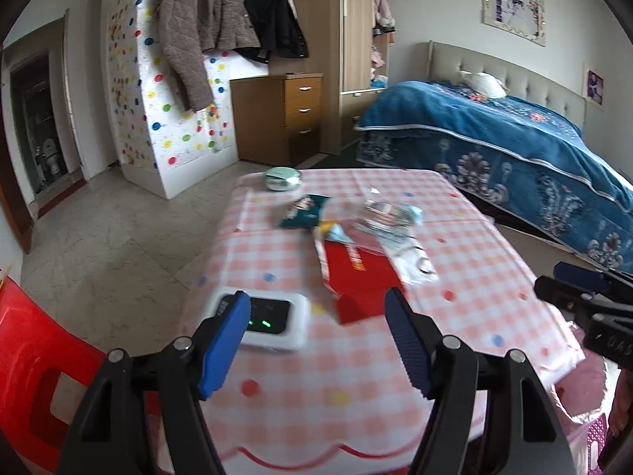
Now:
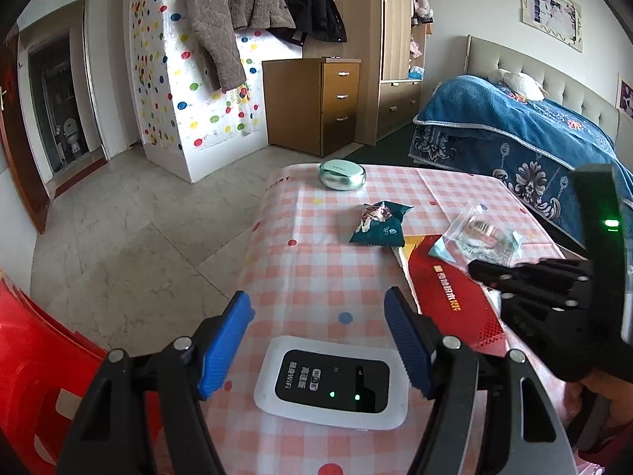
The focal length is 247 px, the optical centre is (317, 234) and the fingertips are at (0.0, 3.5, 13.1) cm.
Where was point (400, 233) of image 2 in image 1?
[318, 217]
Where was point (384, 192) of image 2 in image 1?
[317, 190]
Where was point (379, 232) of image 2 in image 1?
[302, 218]
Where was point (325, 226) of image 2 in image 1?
[263, 217]
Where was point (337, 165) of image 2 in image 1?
[277, 171]
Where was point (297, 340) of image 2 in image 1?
[229, 288]
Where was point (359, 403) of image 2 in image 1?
[268, 327]
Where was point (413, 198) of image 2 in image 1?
[341, 192]
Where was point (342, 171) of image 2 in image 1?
[281, 175]
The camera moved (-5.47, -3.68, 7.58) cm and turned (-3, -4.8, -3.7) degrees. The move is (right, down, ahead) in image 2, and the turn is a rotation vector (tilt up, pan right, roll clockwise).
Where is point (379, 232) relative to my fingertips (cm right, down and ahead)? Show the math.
Same point in image 1: (302, 218)
Lens distortion: small
Corrected for the turn = (302, 218) rotated by (3, 4.8, 3.7) degrees = (324, 205)
Disparity in x = 324 − 379 = -55 px
Pixels from centre = 324 − 317 = 7 px
Depth = (focal length × move right − pixels from centre × move ahead) / disparity = (247 × (-5.47) − 7 × 7.58) / (-55) = (-1351.09 − 53.06) / (-55) = -1404.15 / (-55) = 25.5 cm
Right of the camera ≈ 6.6 cm
Down from the camera ≈ -0.1 cm
From the fingertips = (right, down, depth) − fingertips = (6.6, -0.1, 25.5) − (0.0, 3.5, 13.1) = (6.6, -3.6, 12.4) cm
Between the fingers? no
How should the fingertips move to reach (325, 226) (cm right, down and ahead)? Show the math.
Same point in image 1: (263, 217)
Lens distortion: small
Corrected for the turn = (263, 217) rotated by (3, 4.8, 3.7) degrees = (286, 202)
Disparity in x = 286 − 325 = -39 px
Pixels from centre = 286 − 317 = -31 px
Depth = (focal length × move right − pixels from centre × move ahead) / disparity = (247 × (-5.47) − (-31) × 7.58) / (-39) = (-1351.09 − (-234.98)) / (-39) = -1116.11 / (-39) = 28.6 cm
Right of the camera = (x − centre x) × depth / focal length = (325 − 317) × 28.6 / 247 = 0.9 cm
Down from the camera = (y − centre y) × depth / focal length = (226 − 234) × 28.6 / 247 = -0.9 cm
From the fingertips = (right, down, depth) − fingertips = (0.9, -0.9, 28.6) − (0.0, 3.5, 13.1) = (0.9, -4.4, 15.5) cm
Between the fingers? no
